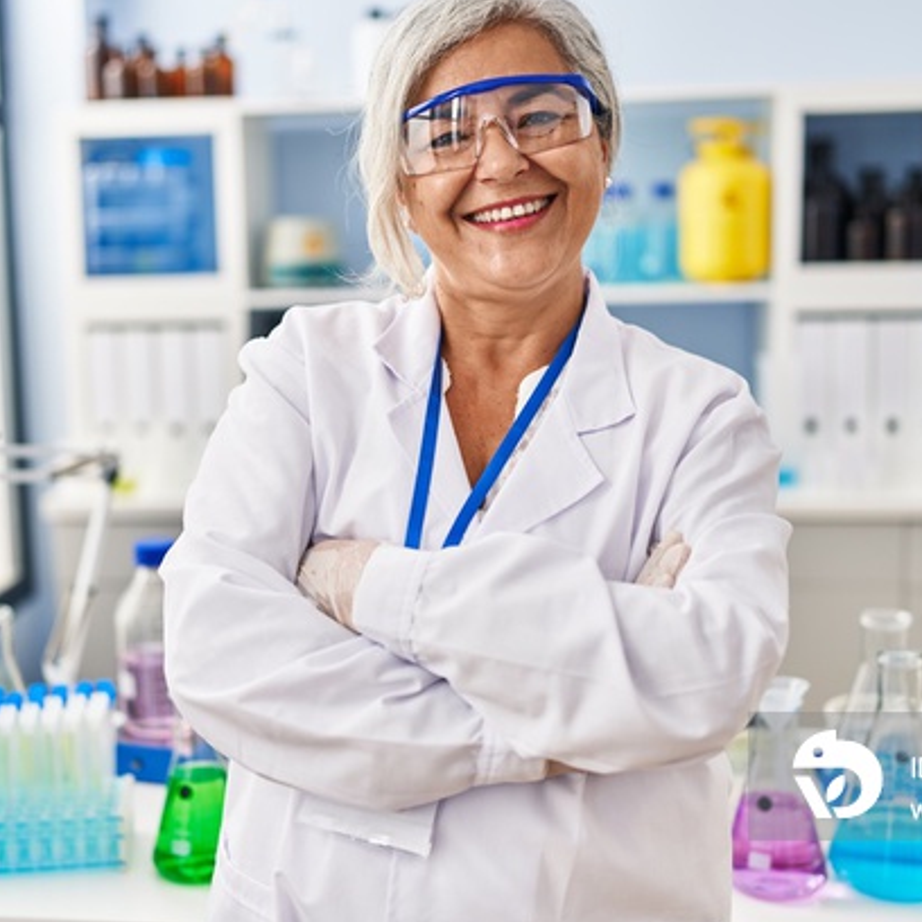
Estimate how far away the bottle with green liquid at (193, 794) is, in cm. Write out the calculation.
Opposite edges: (201, 738), (175, 883)
True size ≈ 16.0 cm
Apparent size = √((201 - 175)² + (883 - 738)²) = 147 px
Focal length ≈ 1380 px
Distance = focal length · true size / apparent size = 1380 · 16.0 / 147 = 150.2 cm
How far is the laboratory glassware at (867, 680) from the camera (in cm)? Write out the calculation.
Opposite edges: (889, 609), (859, 743)
True size ≈ 14.5 cm
Apparent size = √((889 - 859)² + (743 - 609)²) = 137 px
Distance = focal length · true size / apparent size = 1380 · 14.5 / 137 = 146.1 cm
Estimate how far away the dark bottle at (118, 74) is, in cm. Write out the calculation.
Opposite edges: (118, 50), (118, 99)
True size ≈ 11.6 cm
Apparent size = 99 - 50 = 49 px
Distance = focal length · true size / apparent size = 1380 · 11.6 / 49 = 326.7 cm
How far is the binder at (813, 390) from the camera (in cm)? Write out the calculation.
Opposite edges: (816, 316), (813, 487)
True size ≈ 39.4 cm
Apparent size = √((816 - 813)² + (487 - 316)²) = 171 px
Distance = focal length · true size / apparent size = 1380 · 39.4 / 171 = 318.0 cm
